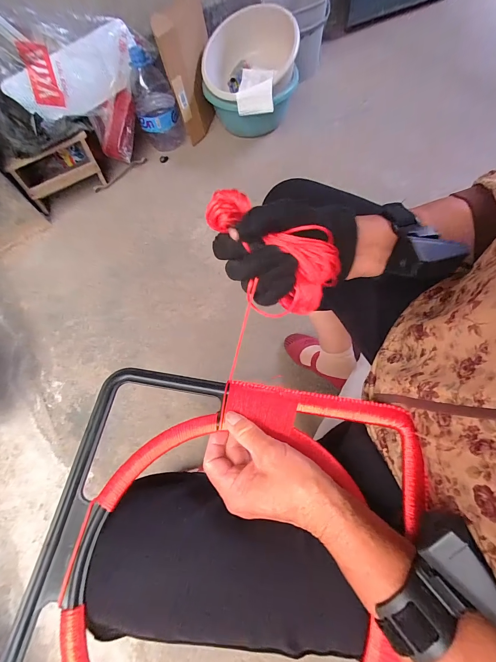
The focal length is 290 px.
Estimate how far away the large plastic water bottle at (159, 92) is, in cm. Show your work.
Opposite edges: (135, 44), (171, 150)
Actual size ≈ 42.7 cm
Apparent size = √((171 − 135)² + (150 − 44)²) = 112 px
Depth = focal length × actual size / apparent size = 290 × 42.7 / 112 = 110.6 cm
